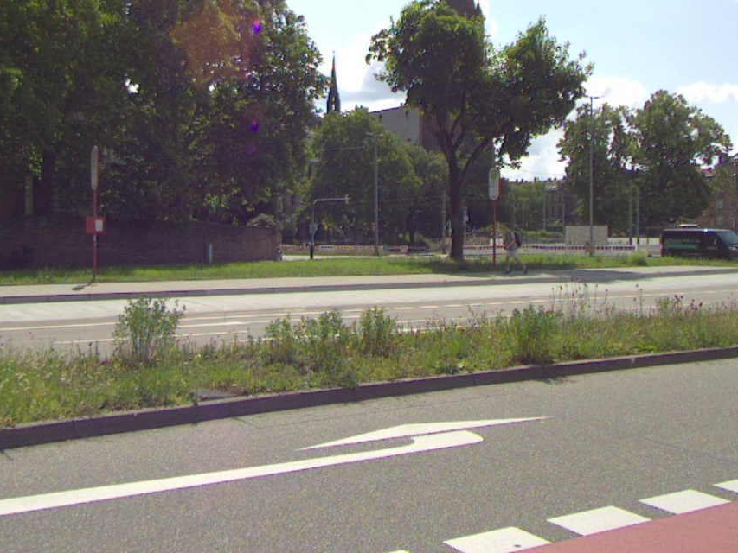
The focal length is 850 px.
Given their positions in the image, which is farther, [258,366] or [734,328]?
[734,328]

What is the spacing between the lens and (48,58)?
103ft

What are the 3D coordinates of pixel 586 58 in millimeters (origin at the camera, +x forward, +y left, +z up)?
(36284, -8837, 8705)

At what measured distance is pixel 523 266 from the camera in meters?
30.0

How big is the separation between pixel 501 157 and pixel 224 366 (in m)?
31.5

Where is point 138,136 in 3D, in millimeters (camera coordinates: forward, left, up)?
(38751, 10820, 6314)

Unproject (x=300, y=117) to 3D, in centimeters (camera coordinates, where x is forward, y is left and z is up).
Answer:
(4903, 402, 891)

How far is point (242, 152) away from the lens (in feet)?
145

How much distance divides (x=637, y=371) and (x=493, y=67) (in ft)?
94.1

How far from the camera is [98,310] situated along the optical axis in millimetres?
16160

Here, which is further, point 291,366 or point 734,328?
point 734,328

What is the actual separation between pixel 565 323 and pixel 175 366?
5609 millimetres

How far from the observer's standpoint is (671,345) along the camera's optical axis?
10459mm

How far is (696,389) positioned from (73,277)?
17032 millimetres

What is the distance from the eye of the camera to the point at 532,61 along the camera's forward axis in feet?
119

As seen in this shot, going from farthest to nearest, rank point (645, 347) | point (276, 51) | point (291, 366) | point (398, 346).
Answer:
point (276, 51)
point (645, 347)
point (398, 346)
point (291, 366)

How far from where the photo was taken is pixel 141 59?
33798mm

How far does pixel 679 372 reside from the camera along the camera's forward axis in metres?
9.33

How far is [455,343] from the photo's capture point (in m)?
9.45

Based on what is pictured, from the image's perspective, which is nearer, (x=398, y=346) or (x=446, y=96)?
(x=398, y=346)

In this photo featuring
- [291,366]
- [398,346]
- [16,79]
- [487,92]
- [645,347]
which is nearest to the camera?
[291,366]

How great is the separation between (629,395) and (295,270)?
18.9 meters

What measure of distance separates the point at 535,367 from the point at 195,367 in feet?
11.5
